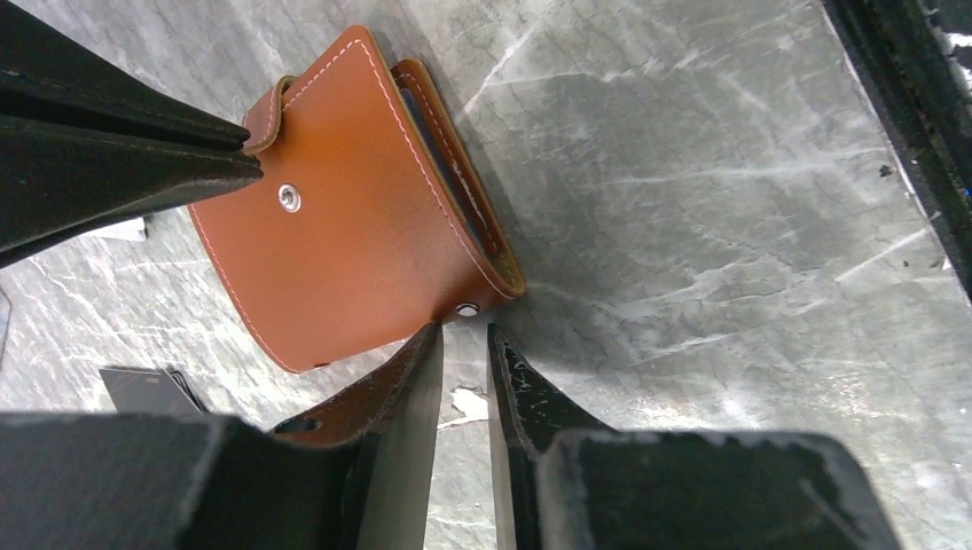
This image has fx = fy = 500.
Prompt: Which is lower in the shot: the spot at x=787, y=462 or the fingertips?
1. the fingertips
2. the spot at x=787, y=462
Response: 2.

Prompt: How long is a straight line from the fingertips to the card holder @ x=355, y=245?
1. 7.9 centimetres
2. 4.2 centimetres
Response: 2.

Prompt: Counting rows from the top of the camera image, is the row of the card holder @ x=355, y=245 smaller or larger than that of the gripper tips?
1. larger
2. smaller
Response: 2.

